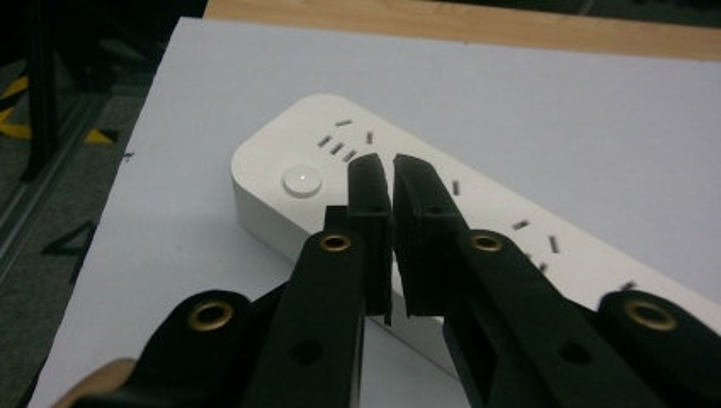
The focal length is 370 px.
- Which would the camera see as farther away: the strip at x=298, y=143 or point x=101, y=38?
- Point x=101, y=38
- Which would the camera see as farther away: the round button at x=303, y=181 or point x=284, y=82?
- Point x=284, y=82
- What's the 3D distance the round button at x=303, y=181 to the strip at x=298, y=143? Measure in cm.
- 2.1 centimetres
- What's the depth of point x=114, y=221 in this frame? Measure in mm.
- 155 millimetres
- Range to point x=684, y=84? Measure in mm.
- 290 millimetres
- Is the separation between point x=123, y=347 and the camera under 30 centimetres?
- Yes
